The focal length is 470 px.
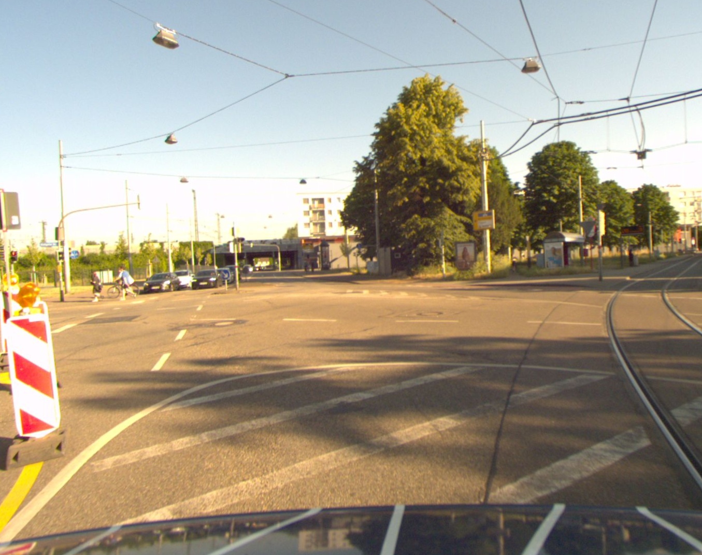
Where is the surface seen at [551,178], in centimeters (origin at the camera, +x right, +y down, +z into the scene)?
(2074, -1017, 4618)

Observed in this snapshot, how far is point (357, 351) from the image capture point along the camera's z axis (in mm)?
8569

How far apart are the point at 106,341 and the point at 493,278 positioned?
23452 millimetres

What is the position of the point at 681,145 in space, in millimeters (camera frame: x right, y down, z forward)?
(11938, -4738, 15706)

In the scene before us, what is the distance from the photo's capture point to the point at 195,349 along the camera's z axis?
10028 mm

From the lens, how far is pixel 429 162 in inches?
1556

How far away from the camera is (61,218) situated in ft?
113

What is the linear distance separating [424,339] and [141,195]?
25099 millimetres

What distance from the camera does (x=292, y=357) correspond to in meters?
8.40

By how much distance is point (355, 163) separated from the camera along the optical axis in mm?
38931

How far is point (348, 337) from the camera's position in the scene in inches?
397

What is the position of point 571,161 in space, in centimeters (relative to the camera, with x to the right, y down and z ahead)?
(2292, -1198, 4629)

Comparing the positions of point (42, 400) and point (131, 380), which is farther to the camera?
point (131, 380)

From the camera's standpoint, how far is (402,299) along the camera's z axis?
1748cm

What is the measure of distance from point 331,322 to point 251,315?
3466mm

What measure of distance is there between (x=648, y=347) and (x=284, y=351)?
6.37 m

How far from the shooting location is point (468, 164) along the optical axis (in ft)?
113

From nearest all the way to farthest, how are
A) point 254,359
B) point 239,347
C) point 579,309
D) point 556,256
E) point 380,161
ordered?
1. point 254,359
2. point 239,347
3. point 579,309
4. point 556,256
5. point 380,161

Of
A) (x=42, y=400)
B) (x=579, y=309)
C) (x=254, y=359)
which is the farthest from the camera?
(x=579, y=309)

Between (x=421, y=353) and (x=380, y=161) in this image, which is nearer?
(x=421, y=353)

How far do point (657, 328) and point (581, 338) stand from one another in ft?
6.38

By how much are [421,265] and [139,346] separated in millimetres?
27947

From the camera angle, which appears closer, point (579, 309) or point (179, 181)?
point (579, 309)
